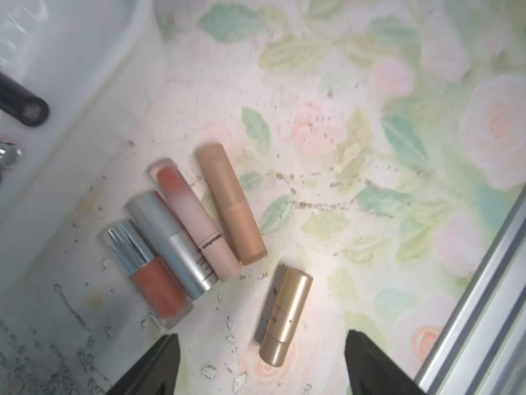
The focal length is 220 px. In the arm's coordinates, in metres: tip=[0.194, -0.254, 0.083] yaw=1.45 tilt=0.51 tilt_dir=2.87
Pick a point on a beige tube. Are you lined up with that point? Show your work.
Beige tube: at (250, 249)
Where the gripper would land: (254, 285)
Gap right in the picture ~ -0.003 m
Gap up in the picture ~ 0.028 m
Picture right, in the arm's axes = (cos(yaw), sin(yaw)) = (cos(1.45), sin(1.45)) = (0.121, 0.993)
Picture up, in the arm's axes = (-sin(yaw), cos(yaw)) = (-0.993, 0.121)
Move = gap right * picture right + gap up * picture up = -0.003 * (0.121, 0.993) + 0.028 * (-0.993, 0.121) = (-0.028, 0.000) m
Goal = tip + move = (0.194, -0.254) + (-0.028, 0.000) = (0.166, -0.254) m
Distance to move = sqrt((-0.028)**2 + 0.000**2) = 0.028 m
Lined up (within 0.02 m)? 0.028 >= 0.02, so no
